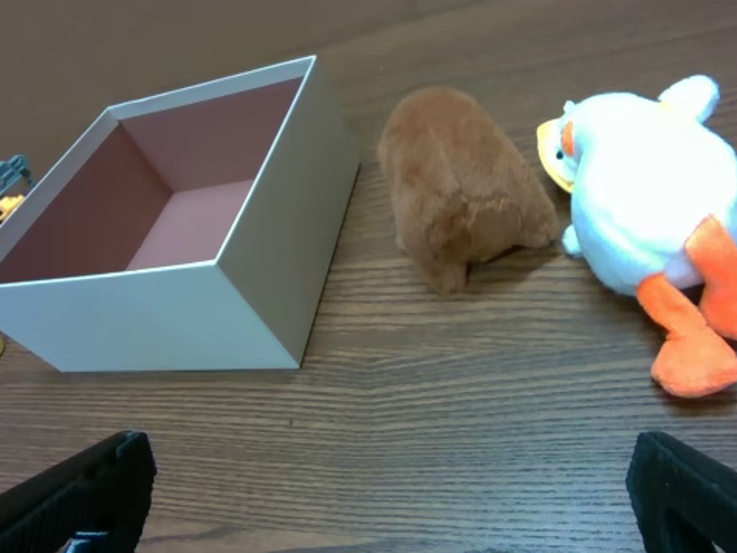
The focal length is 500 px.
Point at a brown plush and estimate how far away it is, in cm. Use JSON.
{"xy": [462, 185], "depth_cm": 24.3}
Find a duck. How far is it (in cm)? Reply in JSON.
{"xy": [660, 192], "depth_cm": 21.0}
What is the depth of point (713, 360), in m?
0.198
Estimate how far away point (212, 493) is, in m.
0.251
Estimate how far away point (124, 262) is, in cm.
40.4
